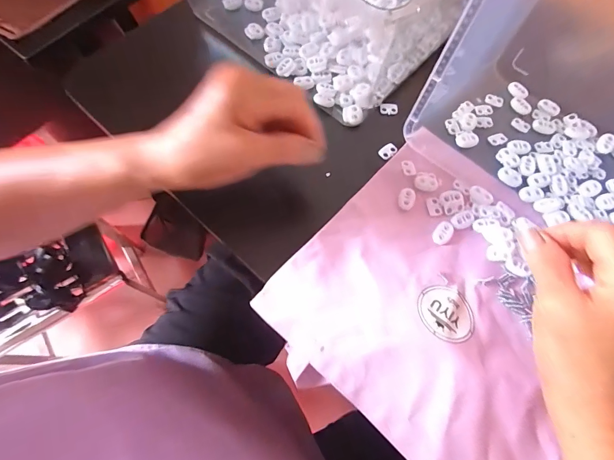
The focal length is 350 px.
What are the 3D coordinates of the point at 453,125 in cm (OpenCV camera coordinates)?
(14.8, -10.5, 34.7)

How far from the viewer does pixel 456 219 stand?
1.026 feet

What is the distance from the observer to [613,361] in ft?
0.616

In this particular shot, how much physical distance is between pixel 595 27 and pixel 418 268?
278 mm

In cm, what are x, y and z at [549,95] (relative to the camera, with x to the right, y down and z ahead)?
(25.3, -14.1, 36.1)

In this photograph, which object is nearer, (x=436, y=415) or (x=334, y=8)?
(x=436, y=415)

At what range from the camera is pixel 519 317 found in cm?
28.5

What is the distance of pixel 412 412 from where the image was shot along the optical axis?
0.819 feet

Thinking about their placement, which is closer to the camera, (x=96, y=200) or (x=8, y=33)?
(x=96, y=200)

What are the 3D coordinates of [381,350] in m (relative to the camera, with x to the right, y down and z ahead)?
(0.057, 0.091, 0.261)

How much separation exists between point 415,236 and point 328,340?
123 mm

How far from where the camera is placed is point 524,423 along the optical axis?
0.820 ft

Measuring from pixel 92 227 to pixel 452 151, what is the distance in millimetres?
715

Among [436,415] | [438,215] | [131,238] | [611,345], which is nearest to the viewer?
[611,345]

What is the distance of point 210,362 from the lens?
400 mm

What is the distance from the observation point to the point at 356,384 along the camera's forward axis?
26.0cm

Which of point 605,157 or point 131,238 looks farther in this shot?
point 131,238

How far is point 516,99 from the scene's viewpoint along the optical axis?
36.6 centimetres

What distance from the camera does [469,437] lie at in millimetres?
243

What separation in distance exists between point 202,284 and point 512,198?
39.4cm

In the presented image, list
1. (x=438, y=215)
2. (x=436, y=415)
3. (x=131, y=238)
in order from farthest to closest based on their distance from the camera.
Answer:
1. (x=131, y=238)
2. (x=438, y=215)
3. (x=436, y=415)

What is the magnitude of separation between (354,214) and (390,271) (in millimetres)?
61

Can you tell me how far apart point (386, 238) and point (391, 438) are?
0.156 meters
